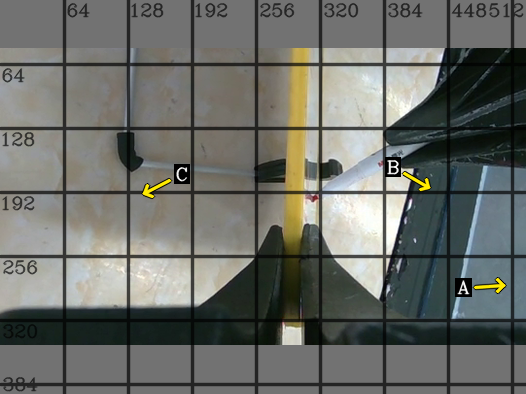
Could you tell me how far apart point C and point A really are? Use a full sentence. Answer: The direct distance between point C and point A works out to 0.491 meters.
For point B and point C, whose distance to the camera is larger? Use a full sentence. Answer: Measured from the camera, the farther of point B and point C is point B.
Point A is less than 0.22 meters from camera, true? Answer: no
